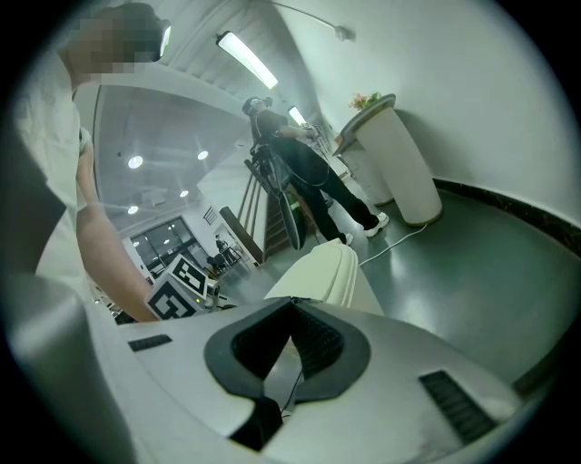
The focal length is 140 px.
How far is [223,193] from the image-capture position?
2780 millimetres

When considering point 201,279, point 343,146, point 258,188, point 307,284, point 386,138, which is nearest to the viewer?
point 201,279

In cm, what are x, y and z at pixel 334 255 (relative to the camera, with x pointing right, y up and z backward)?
(10.8, -6.2, -32.7)

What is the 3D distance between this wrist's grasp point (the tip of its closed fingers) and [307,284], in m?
0.196

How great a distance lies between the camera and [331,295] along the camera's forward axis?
0.220 meters

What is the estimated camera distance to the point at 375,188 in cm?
129.5

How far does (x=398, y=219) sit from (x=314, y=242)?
1060 millimetres

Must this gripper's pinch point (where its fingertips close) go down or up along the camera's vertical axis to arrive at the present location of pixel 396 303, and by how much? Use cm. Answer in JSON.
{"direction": "down", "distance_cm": 27.0}

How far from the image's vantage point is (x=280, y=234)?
2.733 meters

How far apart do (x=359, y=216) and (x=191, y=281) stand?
1.132 meters

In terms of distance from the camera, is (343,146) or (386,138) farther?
(343,146)

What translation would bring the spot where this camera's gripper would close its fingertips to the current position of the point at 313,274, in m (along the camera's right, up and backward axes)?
(0.060, -0.051, -0.203)

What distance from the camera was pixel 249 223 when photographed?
289.5 centimetres

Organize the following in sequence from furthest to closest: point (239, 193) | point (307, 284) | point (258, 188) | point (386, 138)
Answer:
point (258, 188) → point (239, 193) → point (386, 138) → point (307, 284)

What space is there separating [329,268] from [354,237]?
3.544 ft

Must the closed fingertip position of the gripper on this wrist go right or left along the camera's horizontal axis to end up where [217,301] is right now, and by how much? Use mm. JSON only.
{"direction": "left", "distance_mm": 122}

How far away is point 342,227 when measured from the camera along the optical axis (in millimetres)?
1645

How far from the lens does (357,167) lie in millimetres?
1309

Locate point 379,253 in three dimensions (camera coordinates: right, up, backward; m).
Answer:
(0.592, -0.157, -0.821)

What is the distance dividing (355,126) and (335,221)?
4.936 ft

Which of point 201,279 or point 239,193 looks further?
point 239,193

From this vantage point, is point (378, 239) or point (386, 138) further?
point (378, 239)

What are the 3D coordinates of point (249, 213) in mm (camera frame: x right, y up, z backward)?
(-963, 386, -3055)

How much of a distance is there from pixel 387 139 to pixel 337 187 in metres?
0.469

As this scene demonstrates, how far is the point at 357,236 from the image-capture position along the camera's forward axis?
120.8cm

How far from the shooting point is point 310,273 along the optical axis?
1.071ft

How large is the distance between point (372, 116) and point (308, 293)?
0.900 m
